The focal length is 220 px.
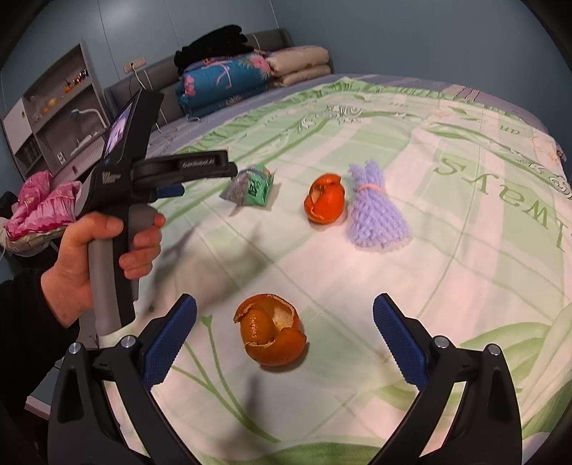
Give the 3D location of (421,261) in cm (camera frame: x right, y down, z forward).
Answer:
(13.4, 2.8, 18.6)

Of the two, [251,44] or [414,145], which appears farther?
[251,44]

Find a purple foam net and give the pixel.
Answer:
(377, 214)

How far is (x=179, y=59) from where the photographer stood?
3.395ft

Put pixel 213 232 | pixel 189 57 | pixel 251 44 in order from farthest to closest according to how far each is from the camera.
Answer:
1. pixel 251 44
2. pixel 189 57
3. pixel 213 232

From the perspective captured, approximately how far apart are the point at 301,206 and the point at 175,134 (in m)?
1.167

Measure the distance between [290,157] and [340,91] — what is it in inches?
22.97

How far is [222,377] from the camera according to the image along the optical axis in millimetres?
149

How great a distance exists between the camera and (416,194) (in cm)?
25.1

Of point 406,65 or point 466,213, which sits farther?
point 406,65

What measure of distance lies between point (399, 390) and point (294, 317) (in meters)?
0.101

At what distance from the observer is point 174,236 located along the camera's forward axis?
0.315 meters

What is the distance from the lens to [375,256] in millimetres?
206

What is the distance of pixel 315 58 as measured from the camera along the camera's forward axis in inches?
53.88

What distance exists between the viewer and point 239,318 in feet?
0.528

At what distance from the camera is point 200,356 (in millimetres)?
166

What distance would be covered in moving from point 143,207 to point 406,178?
329mm

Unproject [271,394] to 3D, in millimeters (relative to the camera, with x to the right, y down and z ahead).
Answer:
(-11, 124, 134)
